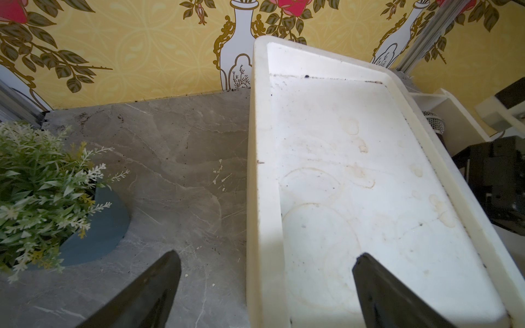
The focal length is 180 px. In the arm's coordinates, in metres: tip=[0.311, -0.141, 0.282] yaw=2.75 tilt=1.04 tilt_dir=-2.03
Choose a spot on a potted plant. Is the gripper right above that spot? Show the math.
Potted plant: at (52, 183)
Spot straight below the gripper: (263, 262)
Gap right in the image ~ -0.216 m
Gap up in the image ~ 0.075 m
Image right, in the arm's axes = (cos(yaw), sin(yaw)) = (cos(2.75), sin(2.75)) = (-0.924, 0.382)
Image up, in the arm's axes = (-sin(yaw), cos(yaw)) = (-0.382, -0.924)
Move = gap right * image right + gap up * image up = -0.216 * (-0.924, 0.382) + 0.075 * (-0.382, -0.924) = (0.171, -0.152) m
New position = tip + move = (0.311, -0.141) + (0.171, -0.152) = (0.482, -0.293) m
Distance to move = sqrt(0.171**2 + (-0.152)**2) = 0.229 m
Lined up (within 0.02 m)? 0.229 >= 0.02, so no
